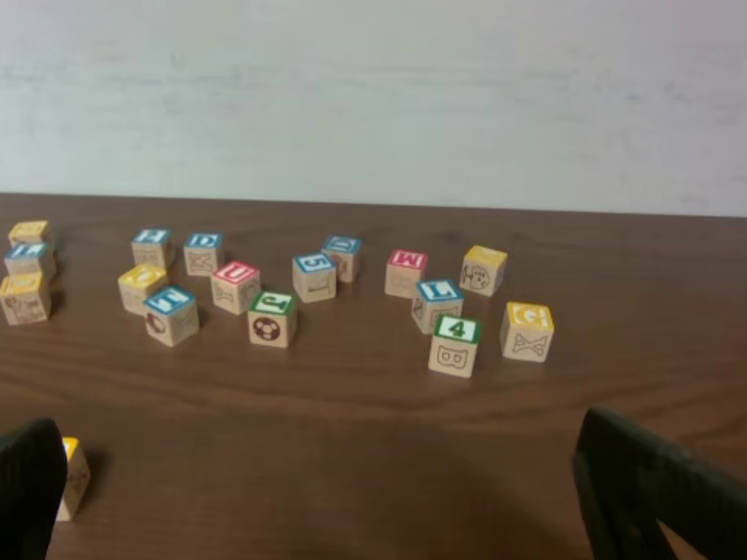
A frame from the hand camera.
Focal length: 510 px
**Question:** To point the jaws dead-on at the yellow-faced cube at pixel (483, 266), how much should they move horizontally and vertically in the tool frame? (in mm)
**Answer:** Right 148 mm, then down 103 mm

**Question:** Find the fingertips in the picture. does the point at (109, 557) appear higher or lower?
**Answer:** Lower

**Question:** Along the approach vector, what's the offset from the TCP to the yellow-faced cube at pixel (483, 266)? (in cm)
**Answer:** 33.3 cm

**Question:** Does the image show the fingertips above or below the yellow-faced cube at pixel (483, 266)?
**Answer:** Below

